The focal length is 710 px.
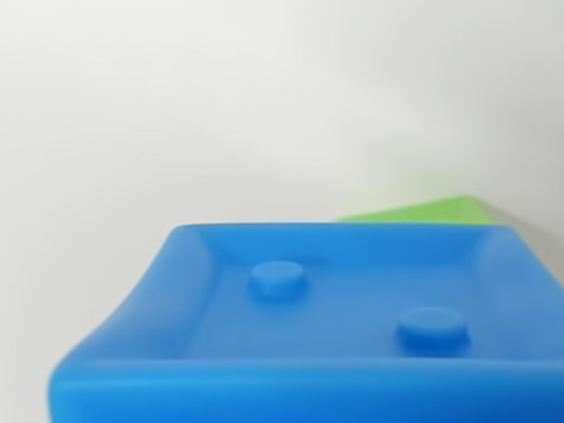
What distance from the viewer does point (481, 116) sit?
0.26 meters

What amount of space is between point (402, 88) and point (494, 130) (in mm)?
37

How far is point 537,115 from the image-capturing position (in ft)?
0.84

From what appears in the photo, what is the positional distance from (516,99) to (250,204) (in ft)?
0.34

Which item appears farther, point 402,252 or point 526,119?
point 526,119

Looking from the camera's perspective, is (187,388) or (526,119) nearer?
(187,388)

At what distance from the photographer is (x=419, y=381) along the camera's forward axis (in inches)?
2.60

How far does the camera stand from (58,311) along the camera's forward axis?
290 mm

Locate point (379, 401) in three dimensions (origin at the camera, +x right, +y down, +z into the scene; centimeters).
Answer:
(0.9, 1.8, 6.6)

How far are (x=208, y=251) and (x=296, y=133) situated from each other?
17.0 cm

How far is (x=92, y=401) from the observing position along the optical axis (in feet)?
0.23

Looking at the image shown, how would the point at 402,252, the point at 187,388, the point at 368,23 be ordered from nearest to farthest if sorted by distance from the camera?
the point at 187,388, the point at 402,252, the point at 368,23

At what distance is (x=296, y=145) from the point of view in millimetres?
267

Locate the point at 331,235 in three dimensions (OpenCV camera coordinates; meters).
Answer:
(0.007, 0.003, 0.101)

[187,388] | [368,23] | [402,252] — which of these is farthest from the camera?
[368,23]

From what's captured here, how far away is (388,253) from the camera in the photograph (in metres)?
0.10

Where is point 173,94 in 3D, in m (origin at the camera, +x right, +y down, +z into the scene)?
(-0.039, -0.042, 0.267)

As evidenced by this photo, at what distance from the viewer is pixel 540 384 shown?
0.07 metres

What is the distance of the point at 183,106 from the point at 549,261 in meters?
0.15

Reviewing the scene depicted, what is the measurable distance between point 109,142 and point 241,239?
0.18 meters

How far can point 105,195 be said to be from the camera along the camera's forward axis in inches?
10.96

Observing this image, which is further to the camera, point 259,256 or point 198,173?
point 198,173

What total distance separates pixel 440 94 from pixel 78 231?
0.476ft
